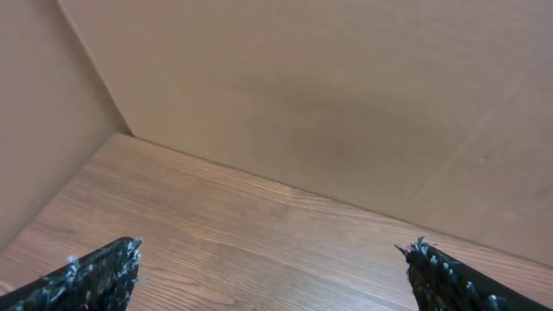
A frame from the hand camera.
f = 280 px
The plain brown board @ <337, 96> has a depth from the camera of 41.1 centimetres.
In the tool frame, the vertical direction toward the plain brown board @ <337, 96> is down.
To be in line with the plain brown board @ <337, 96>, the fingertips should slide 8.7 centimetres to the right.
